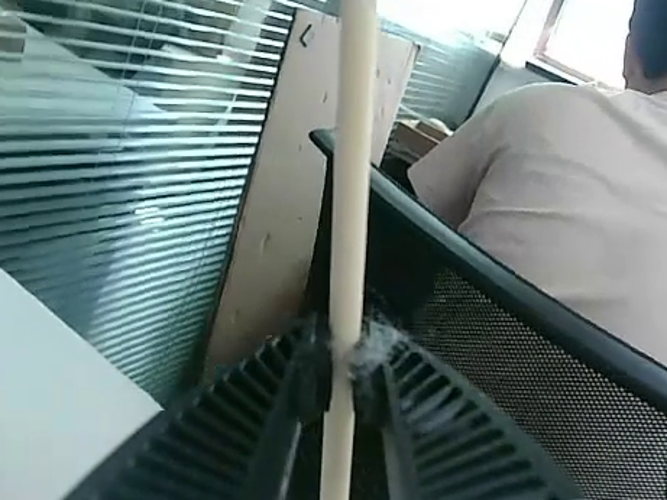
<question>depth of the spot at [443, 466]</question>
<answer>91 mm</answer>
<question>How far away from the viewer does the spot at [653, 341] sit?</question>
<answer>702 mm</answer>
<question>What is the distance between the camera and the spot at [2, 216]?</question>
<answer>818 mm</answer>
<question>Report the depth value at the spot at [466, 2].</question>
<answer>1369 mm</answer>
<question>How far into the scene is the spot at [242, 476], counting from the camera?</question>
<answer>92 mm</answer>
